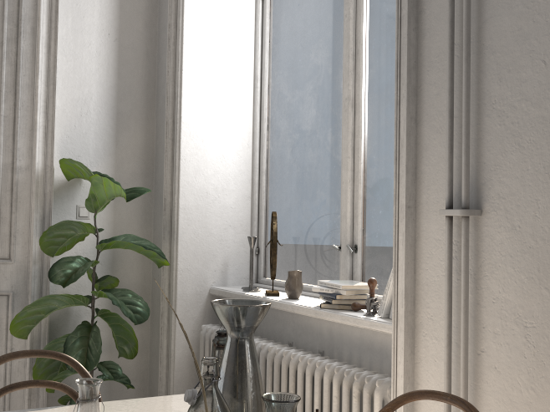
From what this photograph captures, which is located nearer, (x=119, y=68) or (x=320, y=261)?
(x=320, y=261)

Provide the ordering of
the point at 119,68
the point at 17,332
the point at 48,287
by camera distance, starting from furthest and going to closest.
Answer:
the point at 119,68
the point at 48,287
the point at 17,332

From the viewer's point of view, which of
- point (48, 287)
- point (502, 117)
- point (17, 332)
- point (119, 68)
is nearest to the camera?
point (502, 117)

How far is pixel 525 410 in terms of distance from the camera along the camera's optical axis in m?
2.06

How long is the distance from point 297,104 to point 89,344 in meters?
1.65

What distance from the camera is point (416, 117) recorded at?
2448 millimetres

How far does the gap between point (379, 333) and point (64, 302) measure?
1.69 meters

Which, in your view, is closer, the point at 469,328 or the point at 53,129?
the point at 469,328

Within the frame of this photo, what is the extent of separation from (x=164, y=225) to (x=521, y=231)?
95.2 inches

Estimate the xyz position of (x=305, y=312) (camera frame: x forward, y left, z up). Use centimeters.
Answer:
(333, -13, -47)

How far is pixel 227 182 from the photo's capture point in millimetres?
4216

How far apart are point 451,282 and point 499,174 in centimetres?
35

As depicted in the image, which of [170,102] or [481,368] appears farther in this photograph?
[170,102]

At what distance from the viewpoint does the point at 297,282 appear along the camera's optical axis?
3587 millimetres

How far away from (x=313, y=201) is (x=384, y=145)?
61 centimetres

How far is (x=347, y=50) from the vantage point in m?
3.55

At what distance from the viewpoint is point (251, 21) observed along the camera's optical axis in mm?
4305

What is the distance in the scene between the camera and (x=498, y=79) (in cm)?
216

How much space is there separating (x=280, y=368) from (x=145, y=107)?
71.3 inches

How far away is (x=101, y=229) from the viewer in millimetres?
3853

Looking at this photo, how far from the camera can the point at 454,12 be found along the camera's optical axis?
2279 millimetres

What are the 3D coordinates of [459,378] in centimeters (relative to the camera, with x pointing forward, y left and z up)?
(227, -55, -52)

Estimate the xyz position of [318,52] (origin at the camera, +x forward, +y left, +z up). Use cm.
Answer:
(384, -23, 80)
